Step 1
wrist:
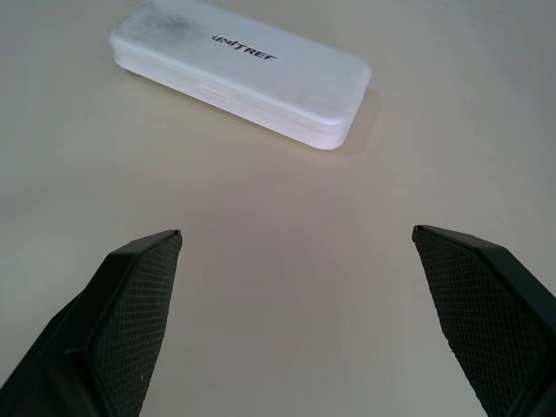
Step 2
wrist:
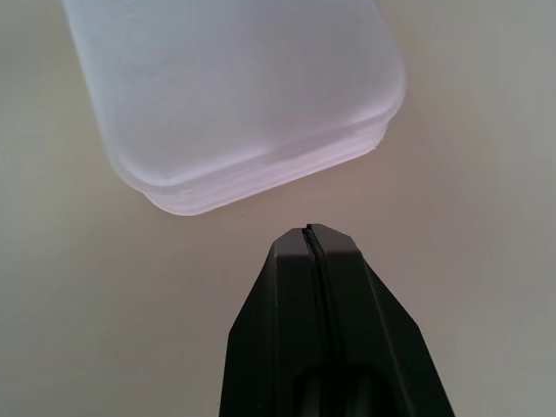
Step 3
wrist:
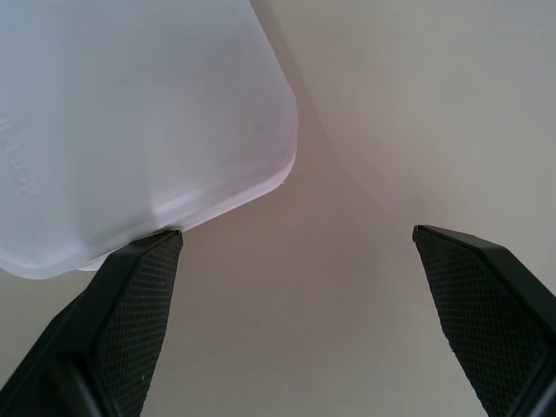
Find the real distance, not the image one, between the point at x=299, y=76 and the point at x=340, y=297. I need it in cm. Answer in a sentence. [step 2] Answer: The point at x=299, y=76 and the point at x=340, y=297 are 6.6 centimeters apart.
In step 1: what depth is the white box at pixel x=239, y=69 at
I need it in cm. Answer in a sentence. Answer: The white box at pixel x=239, y=69 has a depth from the camera of 22.2 centimeters.
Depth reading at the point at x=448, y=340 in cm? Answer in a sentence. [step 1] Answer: Seen from the camera, the point at x=448, y=340 lies at a depth of 8.2 centimeters.
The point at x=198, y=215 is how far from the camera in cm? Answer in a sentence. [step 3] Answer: From where the picture was taken, the point at x=198, y=215 is about 9.5 centimeters away.
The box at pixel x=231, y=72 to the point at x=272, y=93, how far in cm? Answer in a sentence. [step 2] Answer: In the real scene, the box at pixel x=231, y=72 and the point at x=272, y=93 are separated by 1.2 centimeters, point to point.
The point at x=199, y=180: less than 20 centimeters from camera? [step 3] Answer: yep
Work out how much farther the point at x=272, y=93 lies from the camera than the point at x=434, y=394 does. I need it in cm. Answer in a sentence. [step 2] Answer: Relative to the camera, the point at x=272, y=93 is deeper than the point at x=434, y=394 by 4.9 centimeters.
